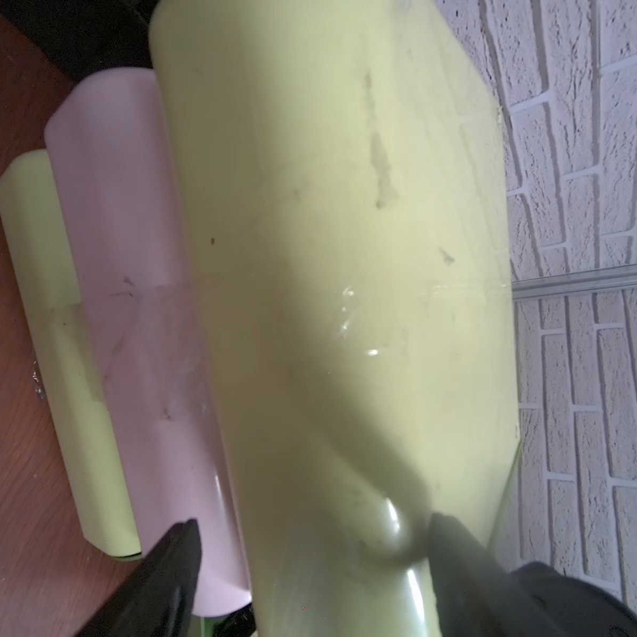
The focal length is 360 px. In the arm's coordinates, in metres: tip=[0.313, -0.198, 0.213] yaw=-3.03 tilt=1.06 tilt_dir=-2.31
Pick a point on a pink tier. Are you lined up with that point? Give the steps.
Pink tier: pixel (123, 276)
Where the gripper would land if lowered vertically: (184, 485)
Offset right in the image ≈ -0.025 m
Offset up in the image ≈ 0.070 m
Image right, in the arm's axes = (cos(yaw), sin(yaw)) = (cos(-3.03), sin(-3.03)) = (-0.994, -0.111)
Image up, in the arm's axes = (-sin(yaw), cos(yaw)) = (0.111, -0.994)
Move = offset right * image right + offset up * image up = -0.025 * (-0.994, -0.111) + 0.070 * (0.111, -0.994) = (0.033, -0.067) m
Target = tip + move = (0.313, -0.198) + (0.033, -0.067) = (0.346, -0.265) m
Distance to move = sqrt(0.033^2 + (-0.067)^2) = 0.075 m
Lined up (within 0.02 m)? 0.075 >= 0.02, so no
